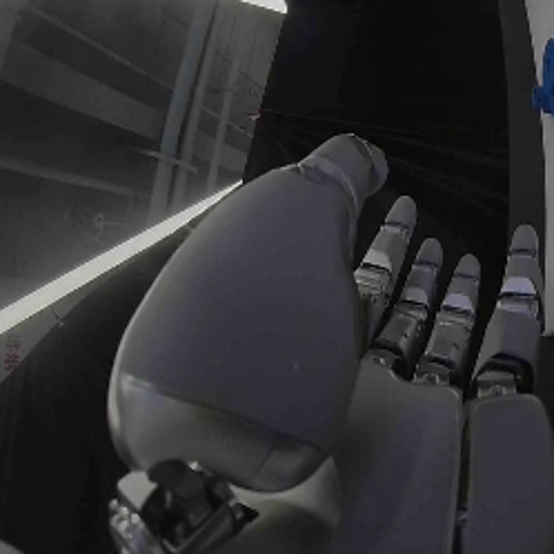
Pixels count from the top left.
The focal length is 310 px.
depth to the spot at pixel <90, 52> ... 168.7 cm
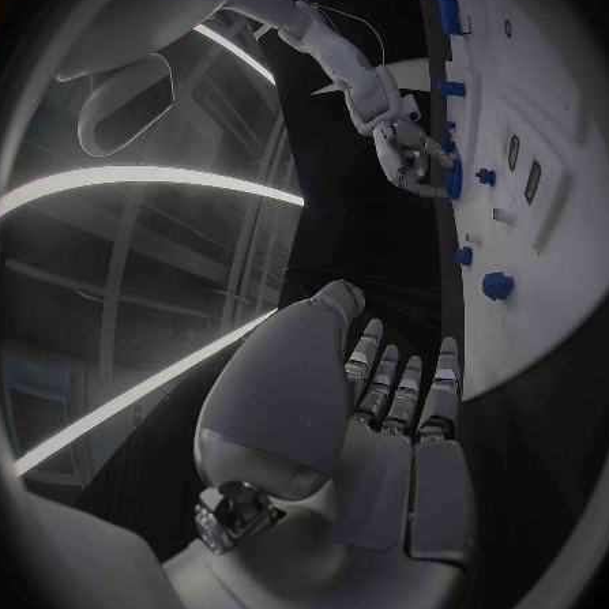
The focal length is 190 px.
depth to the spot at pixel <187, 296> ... 204.9 cm
